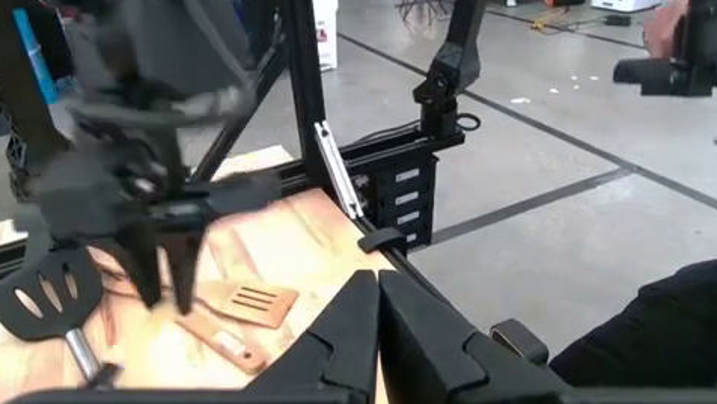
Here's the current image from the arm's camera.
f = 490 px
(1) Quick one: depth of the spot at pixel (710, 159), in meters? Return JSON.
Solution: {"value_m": 2.46}
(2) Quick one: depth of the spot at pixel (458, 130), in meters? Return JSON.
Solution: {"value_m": 0.87}
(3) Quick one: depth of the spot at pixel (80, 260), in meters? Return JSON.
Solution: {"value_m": 0.60}
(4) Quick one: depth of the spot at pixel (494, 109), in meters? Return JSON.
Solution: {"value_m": 3.16}
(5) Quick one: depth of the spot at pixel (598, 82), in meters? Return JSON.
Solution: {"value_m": 3.46}
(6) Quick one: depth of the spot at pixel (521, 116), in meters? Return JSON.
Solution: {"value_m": 3.04}
